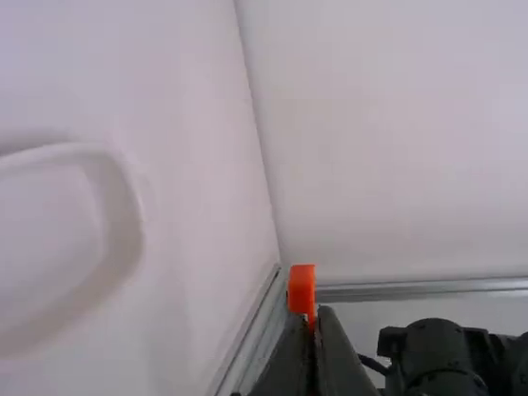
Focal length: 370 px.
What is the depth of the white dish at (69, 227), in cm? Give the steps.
Physical size ≈ 15.0 cm
Edge pixels: (70, 144), (70, 323)
Size in the image = 323 - 144 = 179 px
Distance = focal length · physical size / size in the image = 370 · 15.0 / 179 = 31.0 cm
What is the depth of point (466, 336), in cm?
28.1
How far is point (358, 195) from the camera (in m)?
0.922
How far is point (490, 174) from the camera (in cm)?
85.7
